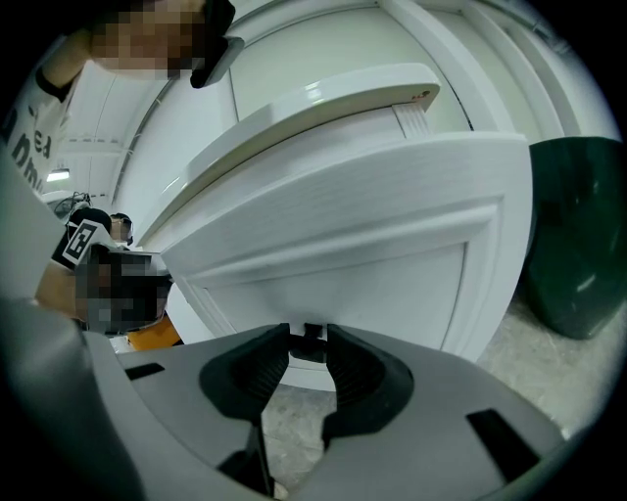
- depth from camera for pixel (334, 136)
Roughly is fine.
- 0.18 m.
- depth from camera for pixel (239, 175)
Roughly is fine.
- 0.23 m.
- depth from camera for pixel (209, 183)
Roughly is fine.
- 0.25 m.
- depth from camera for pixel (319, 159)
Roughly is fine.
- 0.19 m.
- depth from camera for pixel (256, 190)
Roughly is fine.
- 0.23 m.
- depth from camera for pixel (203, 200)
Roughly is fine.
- 0.27 m.
